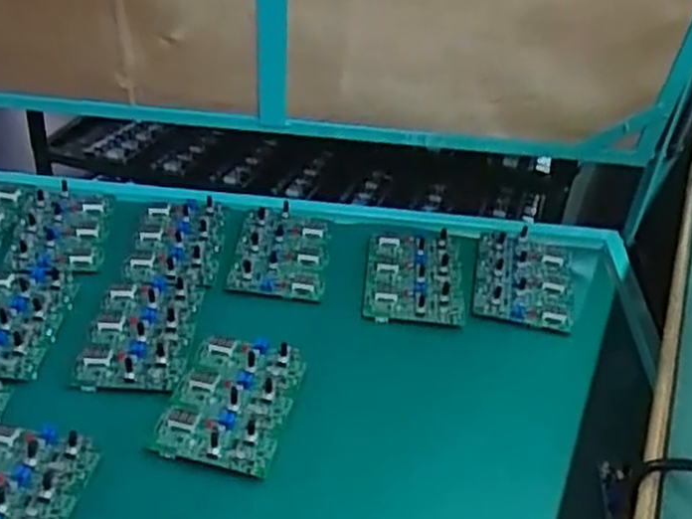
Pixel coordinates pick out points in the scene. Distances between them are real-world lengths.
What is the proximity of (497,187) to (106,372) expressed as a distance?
2.387 feet

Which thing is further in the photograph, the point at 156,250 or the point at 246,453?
the point at 156,250

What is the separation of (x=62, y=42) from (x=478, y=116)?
0.45 m

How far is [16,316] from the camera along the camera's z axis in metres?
0.77

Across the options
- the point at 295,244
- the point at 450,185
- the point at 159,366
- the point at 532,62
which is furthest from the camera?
the point at 450,185

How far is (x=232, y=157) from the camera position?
51.92 inches

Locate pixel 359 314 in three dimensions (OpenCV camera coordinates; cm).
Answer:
(1.4, 5.7, 81.7)

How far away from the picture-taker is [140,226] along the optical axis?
35.93 inches

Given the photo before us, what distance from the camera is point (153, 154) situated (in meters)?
1.31

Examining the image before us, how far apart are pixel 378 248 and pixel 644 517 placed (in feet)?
1.66

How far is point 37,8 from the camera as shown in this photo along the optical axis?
2.568ft

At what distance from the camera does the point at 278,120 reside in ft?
2.92

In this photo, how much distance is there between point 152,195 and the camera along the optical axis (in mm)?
953

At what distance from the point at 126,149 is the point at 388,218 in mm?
566

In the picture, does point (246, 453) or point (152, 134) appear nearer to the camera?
point (246, 453)

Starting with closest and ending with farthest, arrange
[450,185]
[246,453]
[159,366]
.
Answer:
[246,453]
[159,366]
[450,185]

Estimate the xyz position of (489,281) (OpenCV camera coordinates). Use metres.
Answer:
(0.154, 0.024, 0.859)

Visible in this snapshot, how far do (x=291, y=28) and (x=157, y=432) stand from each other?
41.7 cm

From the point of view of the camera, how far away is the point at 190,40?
82.1 centimetres

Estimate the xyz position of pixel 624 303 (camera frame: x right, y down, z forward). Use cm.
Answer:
(29.9, 4.8, 86.5)

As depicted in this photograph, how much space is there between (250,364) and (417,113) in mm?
334

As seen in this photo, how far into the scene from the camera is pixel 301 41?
31.98 inches
